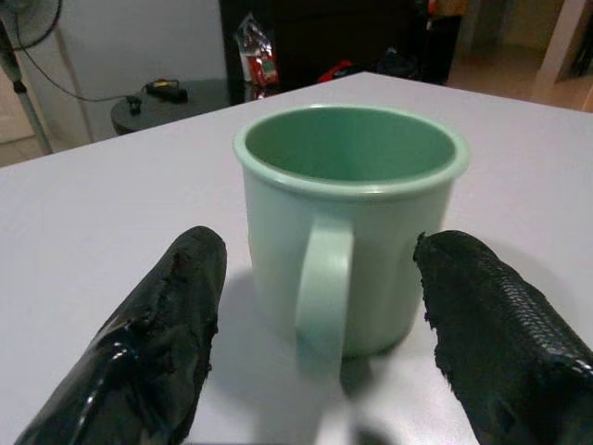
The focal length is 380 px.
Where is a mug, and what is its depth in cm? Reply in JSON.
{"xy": [361, 169], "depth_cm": 18.9}
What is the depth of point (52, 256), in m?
0.212
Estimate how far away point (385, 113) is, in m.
0.170
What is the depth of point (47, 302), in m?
0.184
